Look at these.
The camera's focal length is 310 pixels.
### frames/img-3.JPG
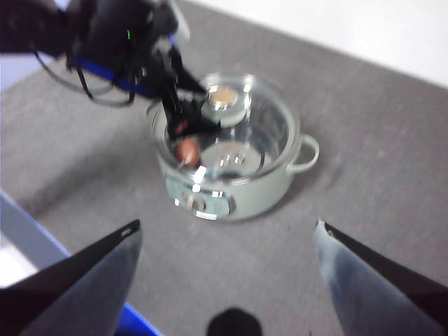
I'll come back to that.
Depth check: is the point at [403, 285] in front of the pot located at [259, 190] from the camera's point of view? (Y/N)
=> Y
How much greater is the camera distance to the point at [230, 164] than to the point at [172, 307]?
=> 0.12 metres
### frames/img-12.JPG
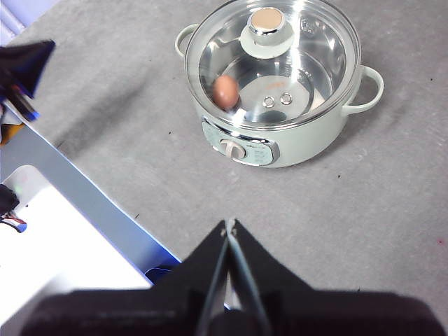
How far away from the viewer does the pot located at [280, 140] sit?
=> 0.41 metres
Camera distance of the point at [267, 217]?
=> 0.48 metres
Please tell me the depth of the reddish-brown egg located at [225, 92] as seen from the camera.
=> 0.48 metres
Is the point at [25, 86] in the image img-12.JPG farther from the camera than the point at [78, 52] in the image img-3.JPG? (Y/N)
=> Y
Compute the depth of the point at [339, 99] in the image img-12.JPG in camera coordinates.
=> 0.39 metres
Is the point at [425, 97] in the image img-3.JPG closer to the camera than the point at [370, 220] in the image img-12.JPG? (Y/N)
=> N
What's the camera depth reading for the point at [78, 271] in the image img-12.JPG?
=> 0.49 metres
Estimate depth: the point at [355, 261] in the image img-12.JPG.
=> 0.44 metres
